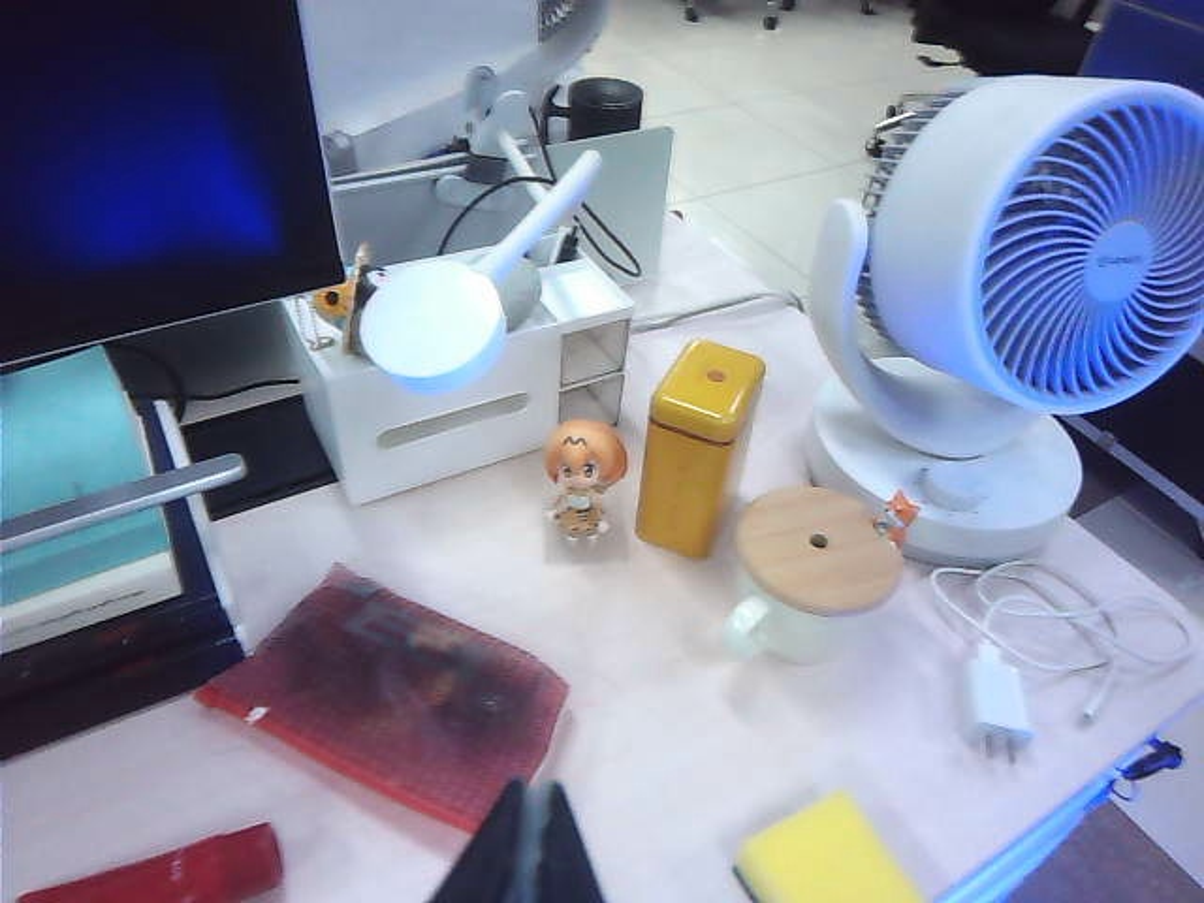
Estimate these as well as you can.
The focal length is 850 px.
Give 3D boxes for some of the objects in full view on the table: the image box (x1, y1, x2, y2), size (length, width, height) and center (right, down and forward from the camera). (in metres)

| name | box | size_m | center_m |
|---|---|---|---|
| white charger with cable | [929, 561, 1196, 758] | [0.204, 0.129, 0.025] | [0.296, 0.119, 0.586] |
| white mug | [724, 593, 856, 664] | [0.078, 0.026, 0.068] | [0.111, 0.119, 0.536] |
| yellow canister | [636, 341, 766, 557] | [0.075, 0.064, 0.136] | [0.068, 0.005, 0.609] |
| anime figurine | [544, 420, 626, 540] | [0.052, 0.034, 0.098] | [-0.013, 0.031, 0.601] |

